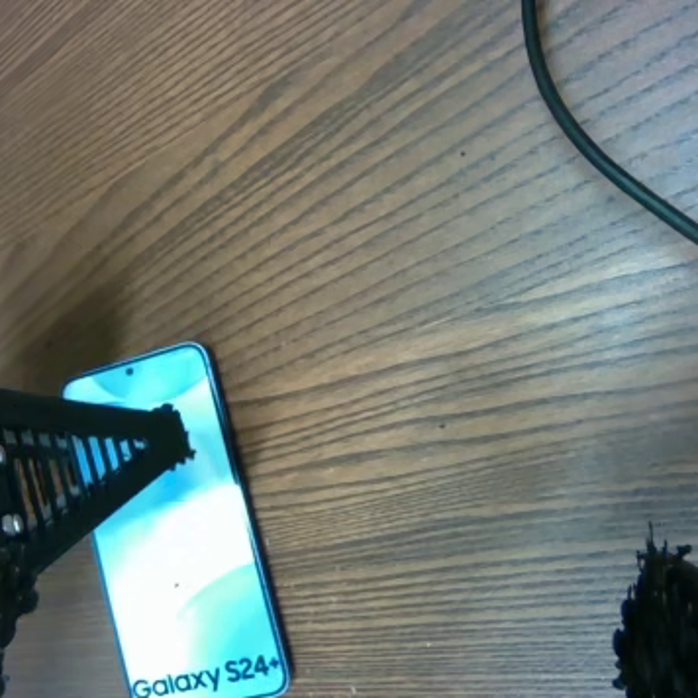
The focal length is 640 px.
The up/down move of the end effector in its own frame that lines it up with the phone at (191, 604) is 15.9 centimeters down.
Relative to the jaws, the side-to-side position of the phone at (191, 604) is 6.4 centimeters left.
